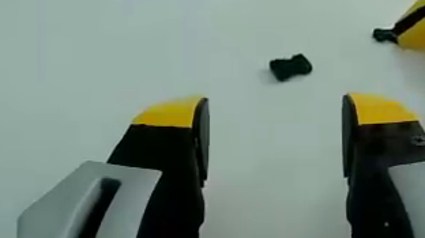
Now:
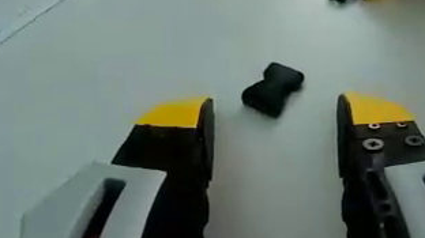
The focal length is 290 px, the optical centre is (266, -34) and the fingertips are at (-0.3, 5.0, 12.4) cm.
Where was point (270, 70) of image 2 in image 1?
[296, 57]
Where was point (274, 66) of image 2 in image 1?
[300, 56]
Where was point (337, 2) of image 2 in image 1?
[377, 40]
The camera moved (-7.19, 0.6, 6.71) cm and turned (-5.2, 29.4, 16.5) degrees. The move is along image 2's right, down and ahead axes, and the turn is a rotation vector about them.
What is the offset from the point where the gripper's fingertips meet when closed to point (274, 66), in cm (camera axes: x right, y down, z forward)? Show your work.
In image 1: (300, 56)
Lens distortion: small
Corrected for the turn = (300, 56) rotated by (5.2, -29.4, -16.5) degrees = (170, 40)
Parallax in x = 170 - 274 = -104 px
Pixels from centre = 170 - 266 = -96 px
Depth = (focal length * move right - pixels from centre * move ahead) / parallax = (290 * (-7.19) - (-96) * 6.71) / (-104) = (-2085.1 - (-644.16)) / (-104) = -1440.94 / (-104) = 13.9 cm
Right of the camera: about 0.4 cm
Down from the camera: about 5.0 cm
Offset = (right, down, depth) - fingertips = (0.4, 5.0, 13.9) - (-0.3, 5.0, 12.4) = (0.7, 0.0, 1.5) cm
Would the fingertips close on that exact spot? maybe
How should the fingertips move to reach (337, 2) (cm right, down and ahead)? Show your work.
In image 1: (377, 40)
Lens distortion: too large to triangulate
Depth by eye: about 21.6 cm
Right of the camera = (x - centre x) * depth / focal length = (337 - 266) * 21.6 / 290 = 5.3 cm
Down from the camera = (y - centre y) * depth / focal length = (2 - (-34)) * 21.6 / 290 = 2.7 cm
Offset = (right, down, depth) - fingertips = (5.3, 2.7, 21.6) - (-0.3, 5.0, 12.4) = (5.6, -2.3, 9.2) cm
Would the fingertips close on that exact spot? no
